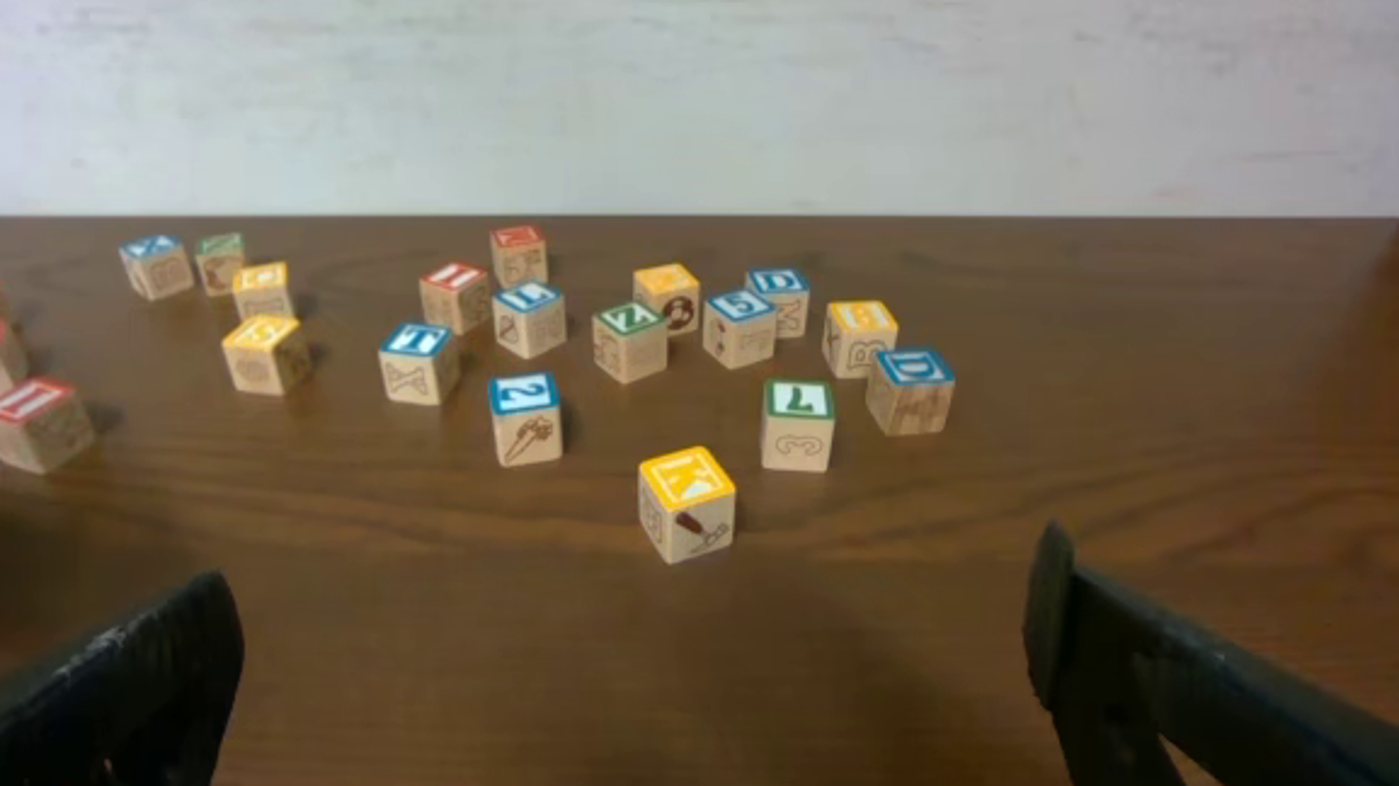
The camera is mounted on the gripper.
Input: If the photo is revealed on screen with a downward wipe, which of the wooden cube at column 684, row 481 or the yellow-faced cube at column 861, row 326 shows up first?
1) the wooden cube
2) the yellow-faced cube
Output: 2) the yellow-faced cube
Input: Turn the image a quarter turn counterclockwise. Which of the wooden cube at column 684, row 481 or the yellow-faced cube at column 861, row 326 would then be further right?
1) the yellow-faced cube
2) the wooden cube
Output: 2) the wooden cube
